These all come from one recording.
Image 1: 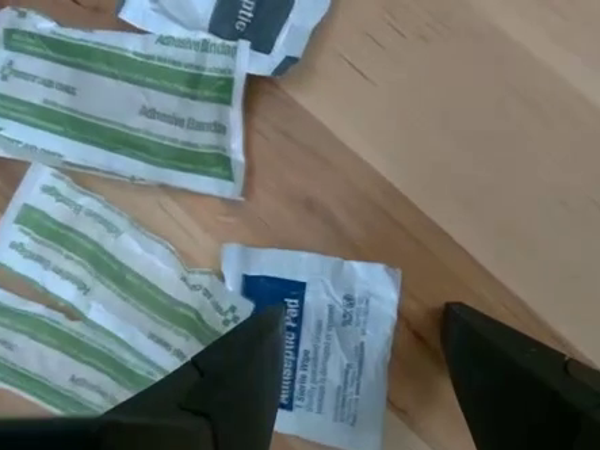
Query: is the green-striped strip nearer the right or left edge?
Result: left
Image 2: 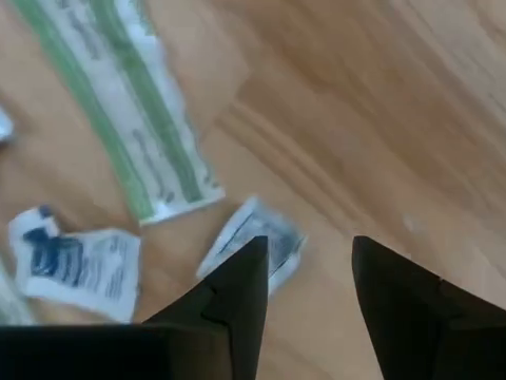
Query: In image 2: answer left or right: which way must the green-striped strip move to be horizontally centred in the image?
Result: right
